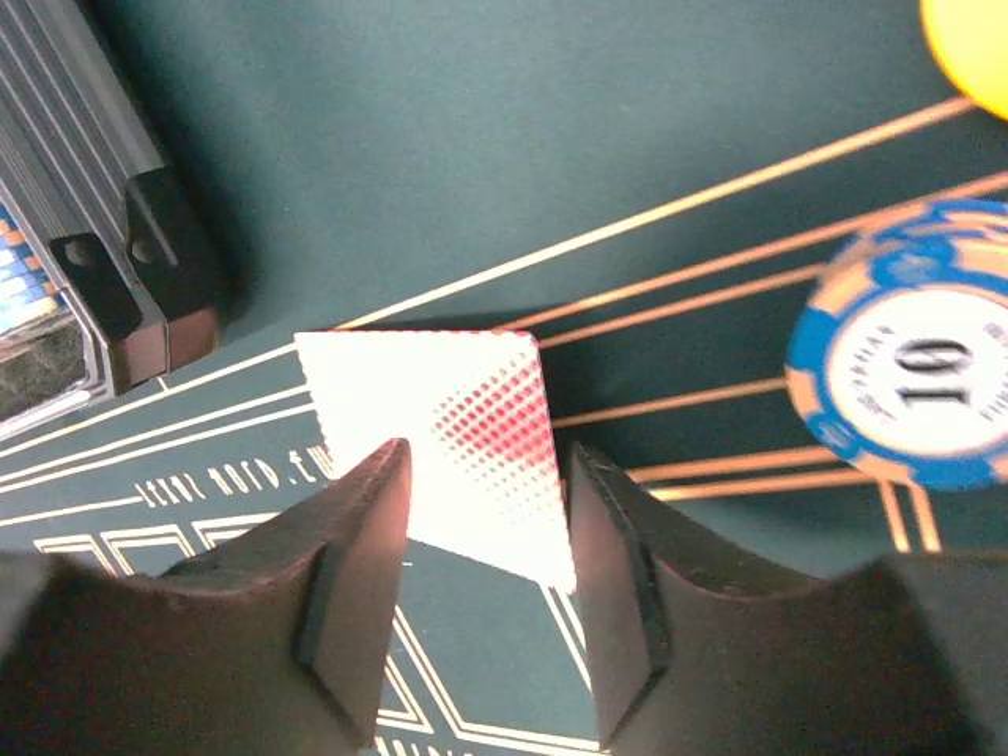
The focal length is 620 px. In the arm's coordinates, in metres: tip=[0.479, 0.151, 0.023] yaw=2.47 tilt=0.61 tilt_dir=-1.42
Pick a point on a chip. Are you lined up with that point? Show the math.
Chip: pixel (898, 355)
Where the gripper would land if lowered straight down: (499, 442)
Offset right in the image ≈ 0.074 m
Offset up in the image ≈ 0.046 m
Image right, in the arm's axes = (cos(yaw), sin(yaw)) = (cos(2.47), sin(2.47)) = (-0.783, 0.622)
Image up, in the arm's axes = (-sin(yaw), cos(yaw)) = (-0.622, -0.783)
Move = offset right · image right + offset up · image up = 0.074 · (-0.783, 0.622) + 0.046 · (-0.622, -0.783) = (-0.087, 0.010) m
New position = tip + move = (0.479, 0.151) + (-0.087, 0.010) = (0.392, 0.161) m
Length of the move = √((-0.087)² + 0.010²) = 0.088 m
Lined up (within 0.02 m)? 0.088 ≥ 0.02, so no
